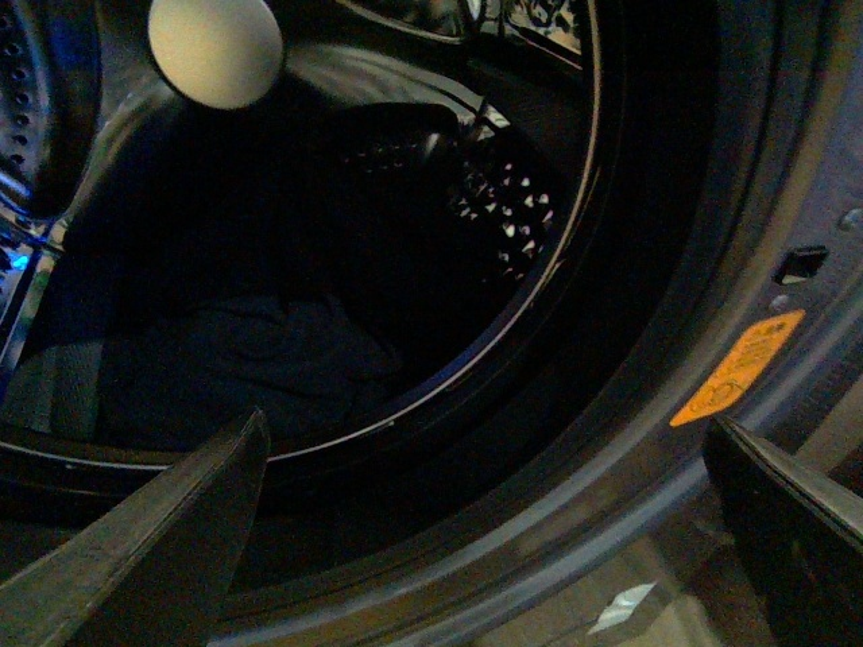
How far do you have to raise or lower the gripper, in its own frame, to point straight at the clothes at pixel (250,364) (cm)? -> Down by 13.5 cm.
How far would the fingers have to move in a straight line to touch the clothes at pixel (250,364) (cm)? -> Around 29.4 cm.
